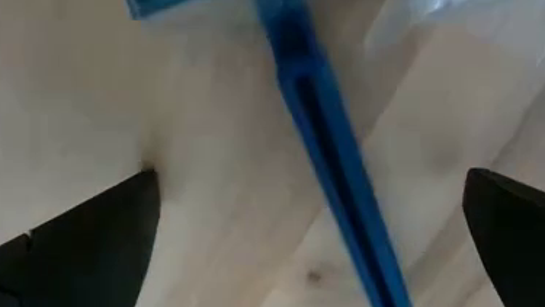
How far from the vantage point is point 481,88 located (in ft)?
0.324

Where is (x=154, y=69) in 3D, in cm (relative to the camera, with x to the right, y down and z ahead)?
(-2.3, -1.7, 9.2)

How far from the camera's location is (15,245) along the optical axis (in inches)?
2.85

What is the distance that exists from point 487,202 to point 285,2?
0.058m

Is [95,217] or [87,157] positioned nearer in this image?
[95,217]

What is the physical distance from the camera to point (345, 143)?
9.9 centimetres

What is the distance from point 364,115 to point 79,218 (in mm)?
59

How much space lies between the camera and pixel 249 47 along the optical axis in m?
0.091

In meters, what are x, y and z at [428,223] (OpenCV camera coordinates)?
(0.039, 0.017, 0.119)

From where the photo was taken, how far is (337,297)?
5.23 inches

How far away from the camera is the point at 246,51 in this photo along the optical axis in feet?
0.299

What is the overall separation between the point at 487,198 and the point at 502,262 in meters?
0.013

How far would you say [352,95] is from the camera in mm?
98

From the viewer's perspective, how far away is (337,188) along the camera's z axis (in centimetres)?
10.5

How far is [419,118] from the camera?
4.02 inches

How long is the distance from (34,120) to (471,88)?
91 mm

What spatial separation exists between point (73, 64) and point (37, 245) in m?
0.036

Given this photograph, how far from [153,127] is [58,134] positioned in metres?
0.020

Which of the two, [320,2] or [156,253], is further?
[156,253]

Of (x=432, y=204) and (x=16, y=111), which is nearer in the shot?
(x=16, y=111)

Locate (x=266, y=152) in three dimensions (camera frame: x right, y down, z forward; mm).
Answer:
(-1, -1, 105)
